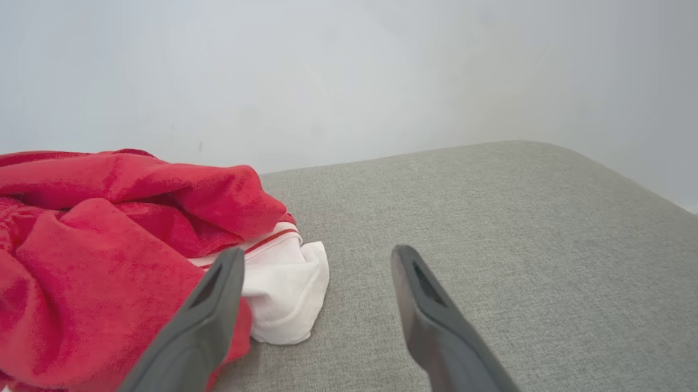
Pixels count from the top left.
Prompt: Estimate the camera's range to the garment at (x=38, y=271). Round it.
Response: about 0.14 metres

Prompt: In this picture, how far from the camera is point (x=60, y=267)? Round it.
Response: about 0.14 metres

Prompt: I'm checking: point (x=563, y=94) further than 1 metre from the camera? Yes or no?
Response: no

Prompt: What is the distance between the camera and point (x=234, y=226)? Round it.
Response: about 0.22 metres

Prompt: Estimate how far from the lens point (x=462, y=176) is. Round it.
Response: about 0.38 metres

